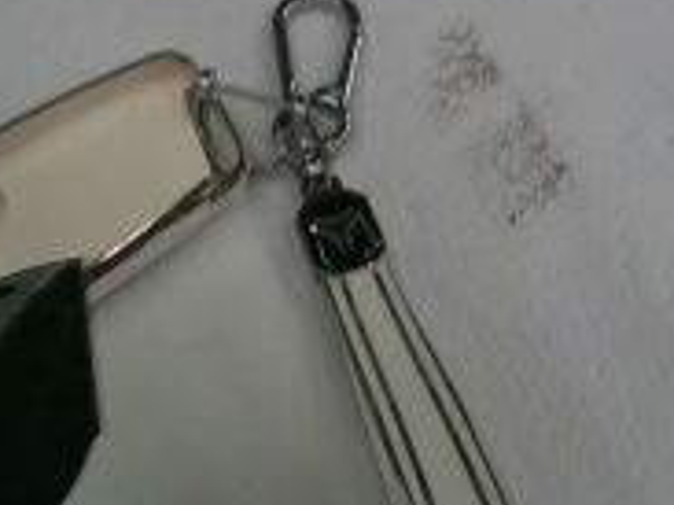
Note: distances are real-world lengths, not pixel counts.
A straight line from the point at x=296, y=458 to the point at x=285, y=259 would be 4.2cm long.
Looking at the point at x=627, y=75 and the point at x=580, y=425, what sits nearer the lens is the point at x=580, y=425.
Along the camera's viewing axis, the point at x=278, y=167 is 18.0cm out.
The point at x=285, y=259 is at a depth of 17.1cm.
